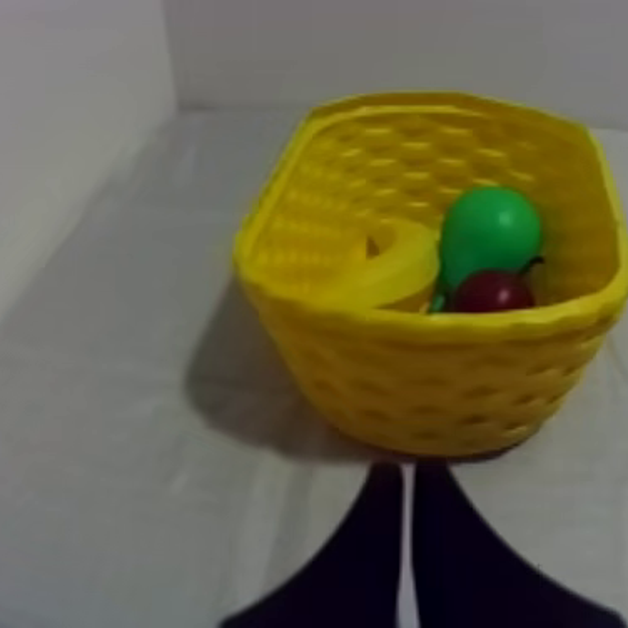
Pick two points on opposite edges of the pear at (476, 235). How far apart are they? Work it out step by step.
True span ≈ 6.8 cm
Edge pixels: (439, 247), (538, 217)
Span in the image = √((538 - 439)² + (247 - 217)²) = 103 px
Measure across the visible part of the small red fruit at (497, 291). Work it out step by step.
True span ≈ 4.3 cm
Edge pixels: (456, 291), (530, 291)
Span in the image = 530 - 456 = 74 px
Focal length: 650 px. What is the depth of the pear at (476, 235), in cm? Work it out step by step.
Distance = focal length · true span / span in the image = 650 · 6.8 / 103 = 42.9 cm
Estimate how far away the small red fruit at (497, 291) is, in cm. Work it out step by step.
Distance = focal length · true span / span in the image = 650 · 4.3 / 74 = 37.8 cm
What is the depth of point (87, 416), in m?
0.370
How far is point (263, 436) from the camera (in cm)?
35.3
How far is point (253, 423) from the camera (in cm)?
36.1
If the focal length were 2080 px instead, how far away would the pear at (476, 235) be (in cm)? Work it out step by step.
Distance = focal length · true span / span in the image = 2080 · 6.8 / 103 = 137.3 cm
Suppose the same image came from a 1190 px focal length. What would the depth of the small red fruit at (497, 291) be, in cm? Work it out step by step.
Distance = focal length · true span / span in the image = 1190 · 4.3 / 74 = 69.1 cm
